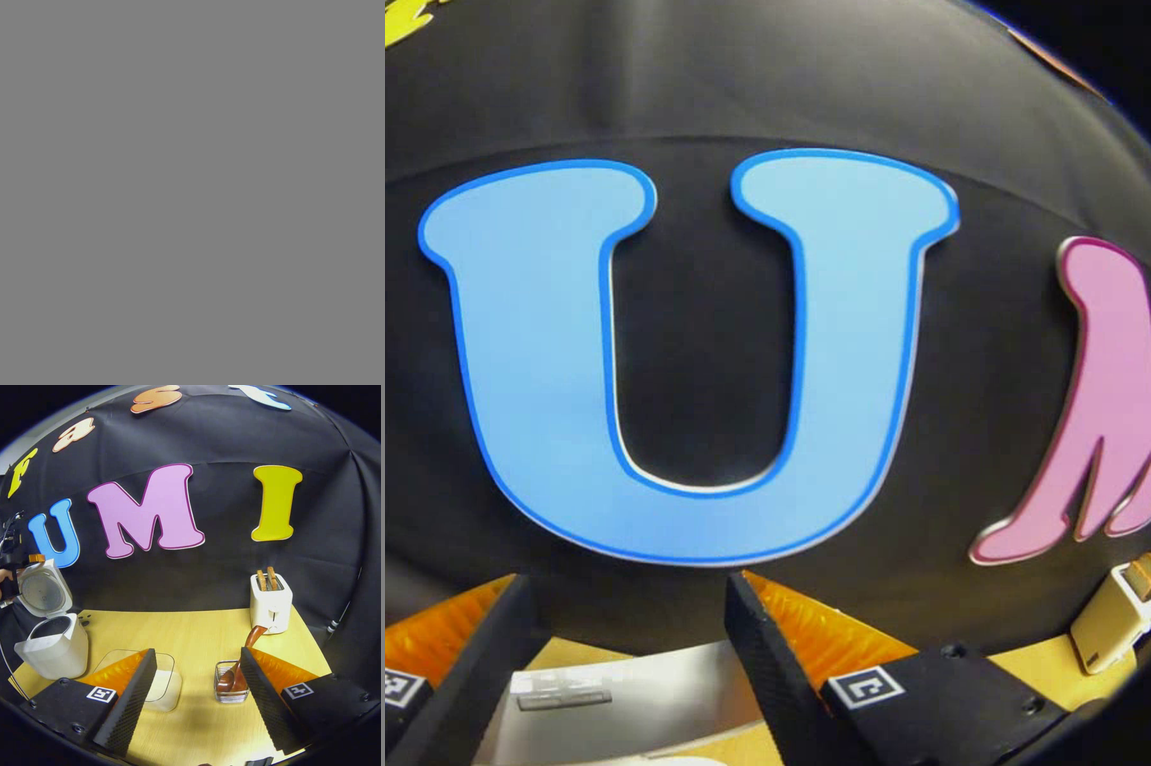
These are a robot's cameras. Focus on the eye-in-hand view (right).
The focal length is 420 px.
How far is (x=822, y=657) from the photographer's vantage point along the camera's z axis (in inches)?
3.53

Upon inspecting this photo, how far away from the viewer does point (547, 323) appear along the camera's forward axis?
0.209 metres

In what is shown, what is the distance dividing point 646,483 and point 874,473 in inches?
5.81

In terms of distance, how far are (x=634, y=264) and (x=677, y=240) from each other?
0.095 feet

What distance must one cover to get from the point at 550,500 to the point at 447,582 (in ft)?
0.823

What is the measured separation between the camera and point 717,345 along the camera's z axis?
0.226 metres

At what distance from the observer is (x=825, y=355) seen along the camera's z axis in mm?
228

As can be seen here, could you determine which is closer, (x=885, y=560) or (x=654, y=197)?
(x=654, y=197)

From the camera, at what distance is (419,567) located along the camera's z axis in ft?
0.917

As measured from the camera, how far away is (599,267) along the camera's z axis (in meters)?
0.205

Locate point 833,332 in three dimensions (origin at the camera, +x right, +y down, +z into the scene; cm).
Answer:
(3.8, -3.1, 22.5)

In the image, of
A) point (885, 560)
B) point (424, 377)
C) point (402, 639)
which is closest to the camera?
point (402, 639)

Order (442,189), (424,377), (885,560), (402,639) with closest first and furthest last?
1. (402,639)
2. (442,189)
3. (424,377)
4. (885,560)

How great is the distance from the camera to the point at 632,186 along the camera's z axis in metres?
0.197

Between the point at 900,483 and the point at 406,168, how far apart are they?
1.424 feet

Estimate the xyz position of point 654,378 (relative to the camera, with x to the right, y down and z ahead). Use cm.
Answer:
(-6.4, -0.3, 22.8)

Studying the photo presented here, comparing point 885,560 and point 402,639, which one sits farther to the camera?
point 885,560

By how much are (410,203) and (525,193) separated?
10.1 centimetres

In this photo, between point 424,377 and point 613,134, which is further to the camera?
point 424,377

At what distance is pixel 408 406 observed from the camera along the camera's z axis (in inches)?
8.61

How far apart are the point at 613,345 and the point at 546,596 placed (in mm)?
291

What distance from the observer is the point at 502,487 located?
231 mm

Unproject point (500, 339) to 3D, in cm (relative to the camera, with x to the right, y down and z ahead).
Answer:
(-16.0, -3.3, 20.9)
